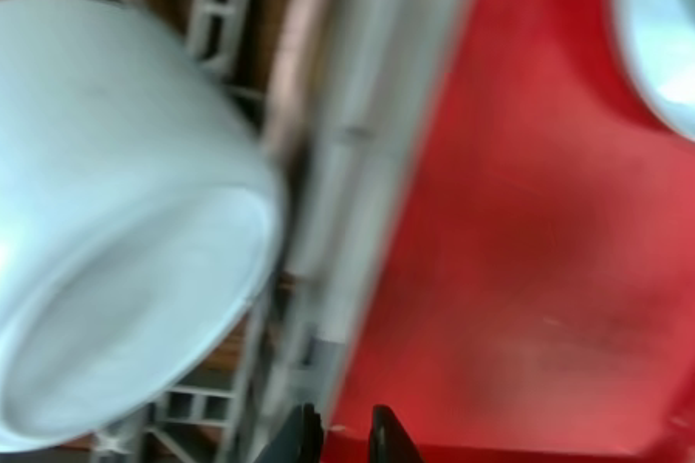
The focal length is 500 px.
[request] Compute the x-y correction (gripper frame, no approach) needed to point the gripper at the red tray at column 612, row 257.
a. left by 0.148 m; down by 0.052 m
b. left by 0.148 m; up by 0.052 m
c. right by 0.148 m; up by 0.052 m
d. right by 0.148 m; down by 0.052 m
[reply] d.
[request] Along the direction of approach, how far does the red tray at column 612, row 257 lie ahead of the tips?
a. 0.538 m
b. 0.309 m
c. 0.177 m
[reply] c.
